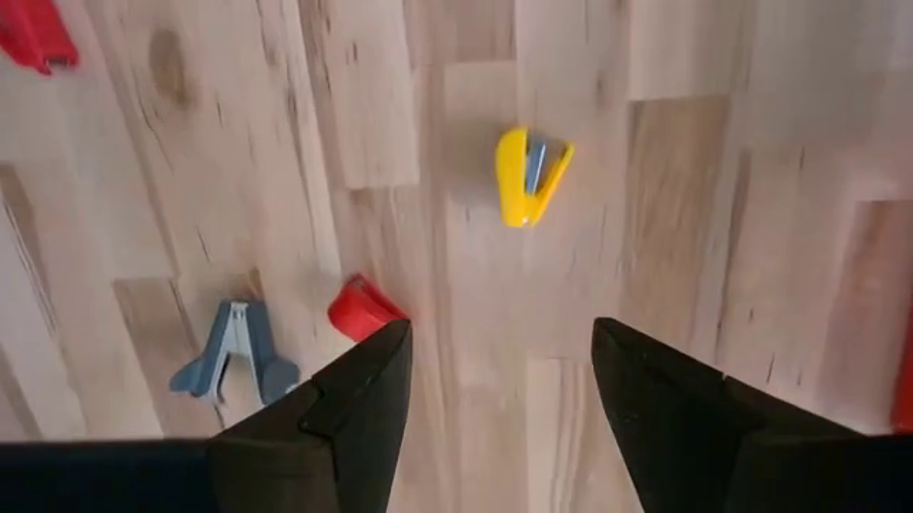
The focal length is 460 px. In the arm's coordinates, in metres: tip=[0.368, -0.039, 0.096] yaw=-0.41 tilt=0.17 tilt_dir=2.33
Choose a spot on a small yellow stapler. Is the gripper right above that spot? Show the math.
Small yellow stapler: at (531, 175)
Spot straight below the gripper: (522, 230)
Error right in the picture ≈ 0.003 m
Error up in the picture ≈ 0.026 m
Picture right, in the arm's axes = (cos(yaw), sin(yaw)) = (cos(-0.41), sin(-0.41)) = (0.917, -0.399)
Picture up, in the arm's axes = (-sin(yaw), cos(yaw)) = (0.399, 0.917)
Move = error right × picture right + error up × picture up = 0.003 × (0.917, -0.399) + 0.026 × (0.399, 0.917) = (0.013, 0.023) m
Goal = tip + move = (0.368, -0.039) + (0.013, 0.023) = (0.381, -0.016) m
Length of the move = √(0.013² + 0.023²) = 0.026 m
Lined up (within 0.02 m)? 0.026 ≥ 0.02, so no
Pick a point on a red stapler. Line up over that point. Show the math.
Red stapler: at (364, 305)
Spot straight below the gripper: (522, 230)
Error right in the picture ≈ -0.071 m
Error up in the picture ≈ -0.035 m
Picture right, in the arm's axes = (cos(yaw), sin(yaw)) = (cos(-0.41), sin(-0.41)) = (0.917, -0.399)
Picture up, in the arm's axes = (-sin(yaw), cos(yaw)) = (0.399, 0.917)
Move = error right × picture right + error up × picture up = -0.071 × (0.917, -0.399) + (-0.035) × (0.399, 0.917) = (-0.079, -0.004) m
Goal = tip + move = (0.368, -0.039) + (-0.079, -0.004) = (0.289, -0.043) m
Length of the move = √((-0.079)² + (-0.004)²) = 0.079 m
Lined up before moving (within 0.02 m)? 0.079 ≥ 0.02, so no
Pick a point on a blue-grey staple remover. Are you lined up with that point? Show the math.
Blue-grey staple remover: at (263, 339)
Spot straight below the gripper: (522, 230)
Error right in the picture ≈ -0.131 m
Error up in the picture ≈ -0.062 m
Picture right, in the arm's axes = (cos(yaw), sin(yaw)) = (cos(-0.41), sin(-0.41)) = (0.917, -0.399)
Picture up, in the arm's axes = (-sin(yaw), cos(yaw)) = (0.399, 0.917)
Move = error right × picture right + error up × picture up = -0.131 × (0.917, -0.399) + (-0.062) × (0.399, 0.917) = (-0.145, -0.005) m
Goal = tip + move = (0.368, -0.039) + (-0.145, -0.005) = (0.223, -0.044) m
Length of the move = √((-0.145)² + (-0.005)²) = 0.145 m
Lined up (within 0.02 m)? 0.145 ≥ 0.02, so no
